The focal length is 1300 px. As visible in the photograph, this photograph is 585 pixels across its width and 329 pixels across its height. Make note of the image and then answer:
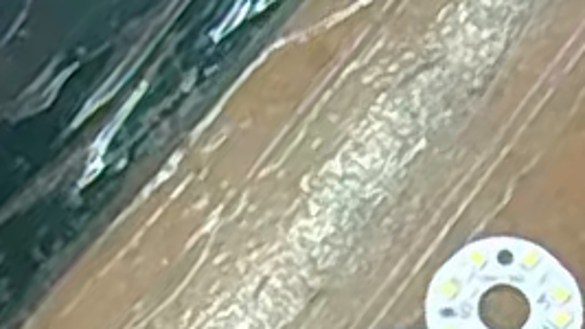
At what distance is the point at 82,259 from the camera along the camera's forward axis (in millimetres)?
279

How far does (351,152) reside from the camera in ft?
0.930

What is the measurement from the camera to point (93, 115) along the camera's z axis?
0.299m

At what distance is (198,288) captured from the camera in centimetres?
27.3

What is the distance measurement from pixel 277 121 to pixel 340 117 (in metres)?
0.014

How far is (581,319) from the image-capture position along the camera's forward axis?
259 millimetres

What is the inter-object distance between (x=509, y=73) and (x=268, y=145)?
5.6 centimetres

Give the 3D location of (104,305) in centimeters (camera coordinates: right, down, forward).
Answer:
(-3.9, 3.0, 27.4)

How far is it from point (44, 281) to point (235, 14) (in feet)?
0.254

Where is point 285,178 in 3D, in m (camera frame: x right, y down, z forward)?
(-0.001, 0.003, 0.282)

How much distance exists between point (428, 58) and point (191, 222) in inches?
2.54

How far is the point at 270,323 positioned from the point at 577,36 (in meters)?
0.095

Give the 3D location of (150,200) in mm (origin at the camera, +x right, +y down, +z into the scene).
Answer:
(-31, 8, 283)

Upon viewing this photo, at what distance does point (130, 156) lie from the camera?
11.53 inches

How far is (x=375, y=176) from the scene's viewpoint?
28.0 centimetres

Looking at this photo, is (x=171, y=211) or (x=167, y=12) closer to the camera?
(x=171, y=211)

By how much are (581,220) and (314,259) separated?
5.7 centimetres

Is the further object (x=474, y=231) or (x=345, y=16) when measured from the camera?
(x=345, y=16)

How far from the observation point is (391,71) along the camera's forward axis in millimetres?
291

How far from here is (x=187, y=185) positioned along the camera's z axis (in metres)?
0.284
